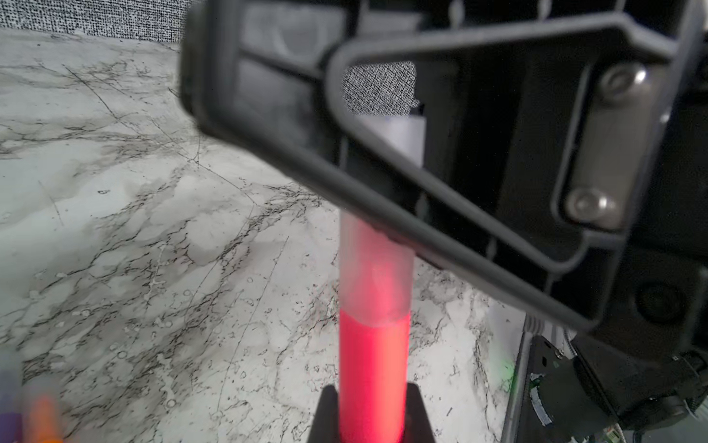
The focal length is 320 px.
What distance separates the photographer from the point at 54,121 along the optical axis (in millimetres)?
336

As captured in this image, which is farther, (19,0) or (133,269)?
(19,0)

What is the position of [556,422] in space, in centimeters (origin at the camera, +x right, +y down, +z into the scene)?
(21.4, 19.9, 33.6)

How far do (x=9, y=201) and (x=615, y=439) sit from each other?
636mm

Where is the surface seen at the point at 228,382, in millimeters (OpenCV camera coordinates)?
(-93, 112, 245)

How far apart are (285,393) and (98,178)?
256 mm

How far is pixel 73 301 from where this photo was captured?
0.237 meters

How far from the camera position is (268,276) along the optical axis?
0.323 metres

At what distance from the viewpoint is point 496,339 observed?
1.347 ft

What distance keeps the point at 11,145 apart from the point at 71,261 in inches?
5.26

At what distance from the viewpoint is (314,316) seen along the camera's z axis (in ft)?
1.033

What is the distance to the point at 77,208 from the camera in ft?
0.935

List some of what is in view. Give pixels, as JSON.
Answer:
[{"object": "red-pink pen", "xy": [372, 374]}]

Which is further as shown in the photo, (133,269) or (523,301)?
(133,269)

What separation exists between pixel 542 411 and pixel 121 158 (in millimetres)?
509

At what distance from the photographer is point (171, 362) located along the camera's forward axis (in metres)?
0.237

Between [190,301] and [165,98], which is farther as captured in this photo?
[165,98]

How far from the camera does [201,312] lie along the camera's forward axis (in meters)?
0.271
